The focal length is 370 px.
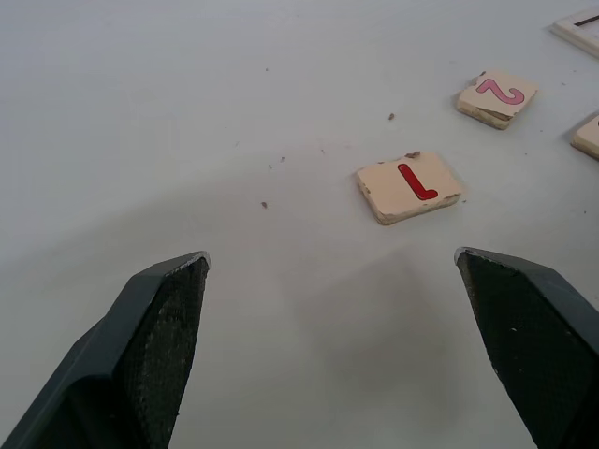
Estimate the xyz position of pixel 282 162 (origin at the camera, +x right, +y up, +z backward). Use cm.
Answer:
(-0.8, 2.6, -15.7)

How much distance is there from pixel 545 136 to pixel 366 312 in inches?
4.72

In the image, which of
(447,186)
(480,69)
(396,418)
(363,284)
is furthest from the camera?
(480,69)

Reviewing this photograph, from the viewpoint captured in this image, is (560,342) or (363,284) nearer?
(560,342)

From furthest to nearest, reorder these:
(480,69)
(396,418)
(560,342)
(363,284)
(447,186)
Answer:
(480,69) > (447,186) > (363,284) > (396,418) > (560,342)

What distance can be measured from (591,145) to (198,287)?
0.550 feet

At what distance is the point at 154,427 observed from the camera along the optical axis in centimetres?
6.4

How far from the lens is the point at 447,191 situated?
14.3 centimetres

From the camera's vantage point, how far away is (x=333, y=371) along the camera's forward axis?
0.107 meters

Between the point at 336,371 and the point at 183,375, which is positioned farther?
the point at 336,371

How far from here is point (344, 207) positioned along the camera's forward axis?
0.143m

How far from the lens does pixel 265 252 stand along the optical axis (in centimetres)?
13.2

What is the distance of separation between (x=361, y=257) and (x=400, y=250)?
0.047ft

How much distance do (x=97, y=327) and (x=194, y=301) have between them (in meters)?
0.029

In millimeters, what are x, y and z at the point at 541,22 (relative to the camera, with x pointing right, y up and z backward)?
(141, 118, -212)

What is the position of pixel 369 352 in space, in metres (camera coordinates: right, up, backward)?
(0.021, -0.038, -0.109)

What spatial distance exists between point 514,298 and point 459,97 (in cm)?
12.9

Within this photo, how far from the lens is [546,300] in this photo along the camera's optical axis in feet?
0.217

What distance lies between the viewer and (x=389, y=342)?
0.362 feet

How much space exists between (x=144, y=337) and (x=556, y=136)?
0.597 feet

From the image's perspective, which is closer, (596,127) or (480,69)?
(596,127)

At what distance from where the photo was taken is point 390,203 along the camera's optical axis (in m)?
0.141

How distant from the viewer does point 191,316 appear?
8.6 cm
